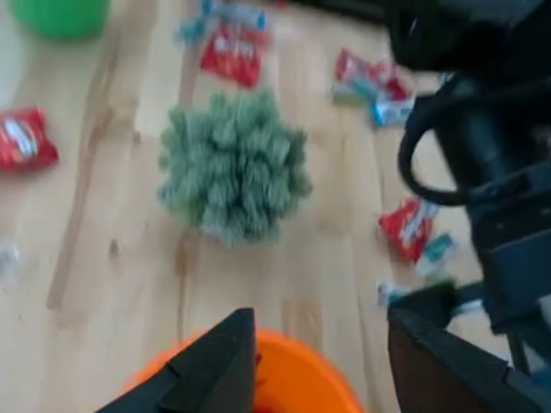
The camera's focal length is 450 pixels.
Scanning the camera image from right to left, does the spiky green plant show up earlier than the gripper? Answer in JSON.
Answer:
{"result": "no"}
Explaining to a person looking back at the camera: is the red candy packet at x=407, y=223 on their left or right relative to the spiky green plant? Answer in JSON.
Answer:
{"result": "left"}
